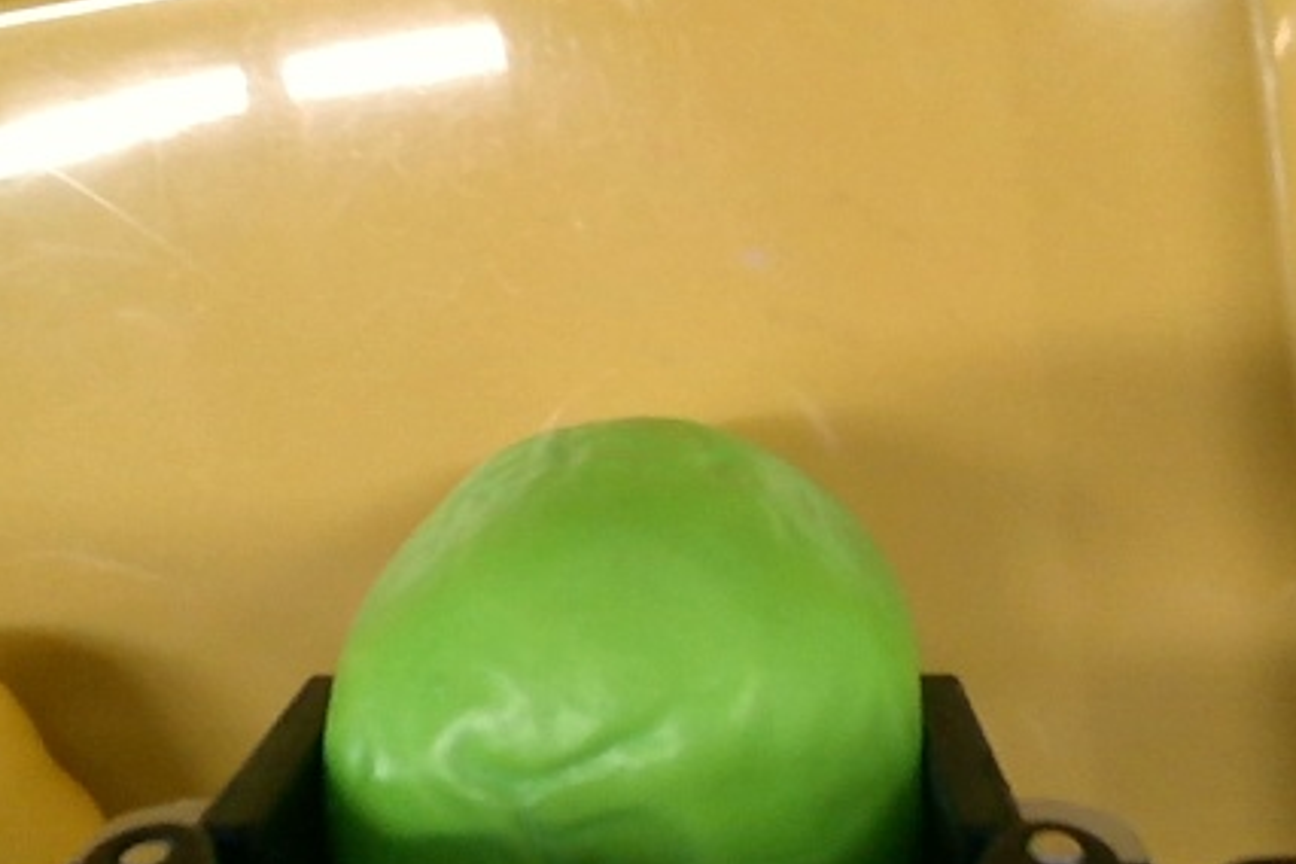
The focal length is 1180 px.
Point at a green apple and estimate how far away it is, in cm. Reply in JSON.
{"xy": [628, 707], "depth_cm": 11.3}
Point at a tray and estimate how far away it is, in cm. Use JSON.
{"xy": [932, 47], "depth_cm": 18.6}
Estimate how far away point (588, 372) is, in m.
0.194
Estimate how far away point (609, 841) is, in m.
0.111
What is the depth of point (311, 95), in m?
0.192
